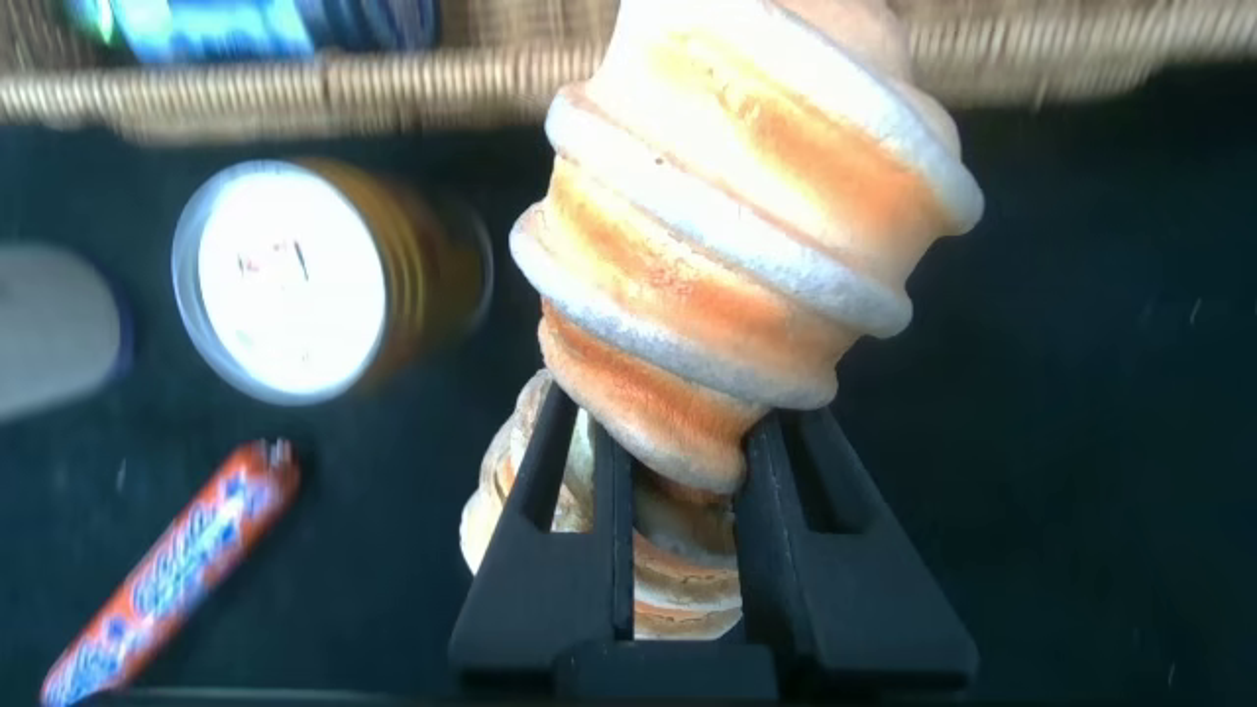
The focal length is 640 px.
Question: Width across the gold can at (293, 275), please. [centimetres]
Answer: 6.4 cm

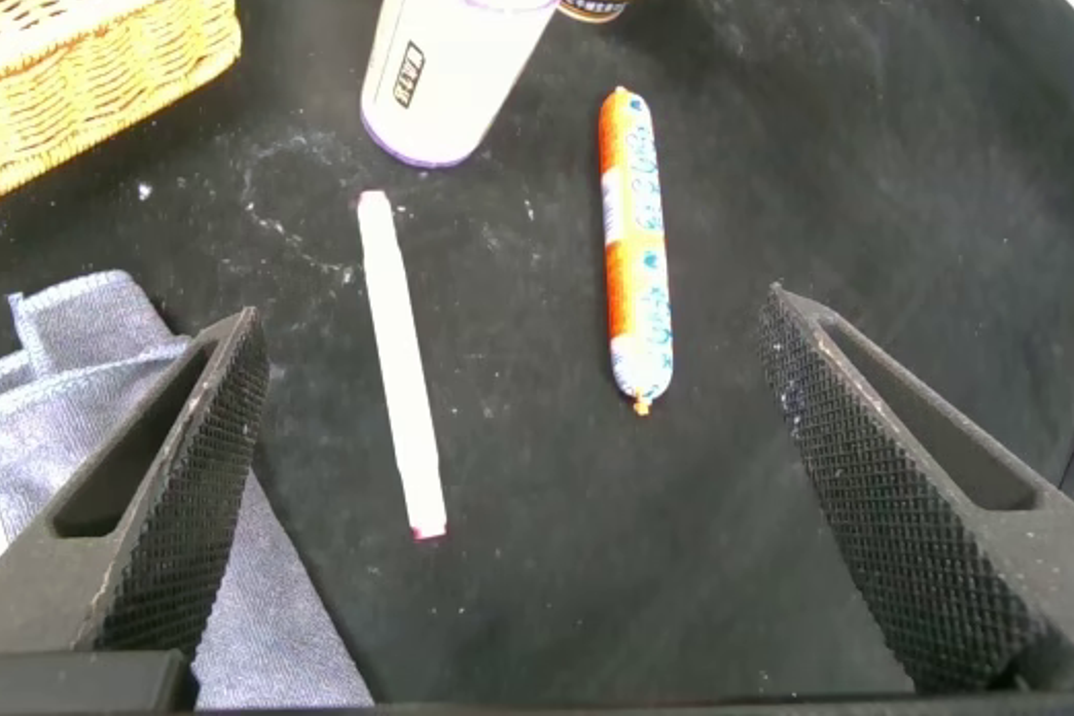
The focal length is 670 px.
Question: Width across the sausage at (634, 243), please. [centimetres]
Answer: 2.8 cm

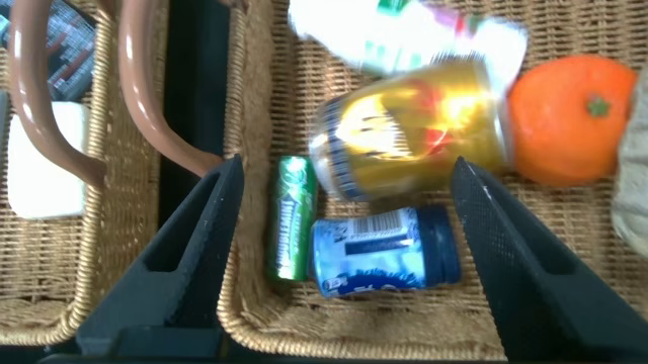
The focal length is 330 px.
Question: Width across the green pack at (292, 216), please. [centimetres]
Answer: 3.0 cm

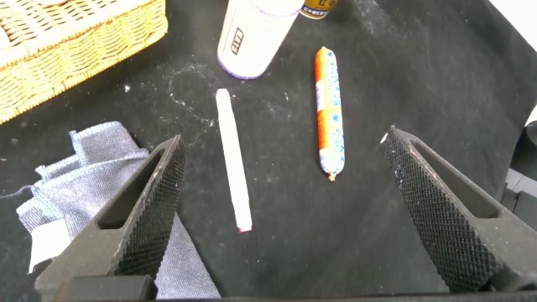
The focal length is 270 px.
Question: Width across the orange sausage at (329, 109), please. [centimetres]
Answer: 2.9 cm

